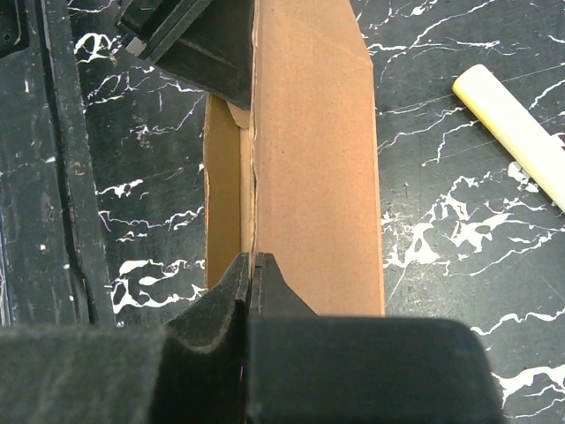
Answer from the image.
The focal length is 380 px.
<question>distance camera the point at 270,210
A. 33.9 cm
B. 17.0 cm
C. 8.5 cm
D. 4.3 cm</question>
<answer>B</answer>
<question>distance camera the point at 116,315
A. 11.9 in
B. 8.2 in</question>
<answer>A</answer>
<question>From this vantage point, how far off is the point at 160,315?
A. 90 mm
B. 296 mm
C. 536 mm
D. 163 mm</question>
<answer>B</answer>
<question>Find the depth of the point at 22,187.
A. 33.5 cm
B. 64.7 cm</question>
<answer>A</answer>
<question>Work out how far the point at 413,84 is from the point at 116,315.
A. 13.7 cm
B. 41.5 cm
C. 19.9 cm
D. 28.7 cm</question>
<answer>D</answer>
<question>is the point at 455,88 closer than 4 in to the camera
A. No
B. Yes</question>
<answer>A</answer>
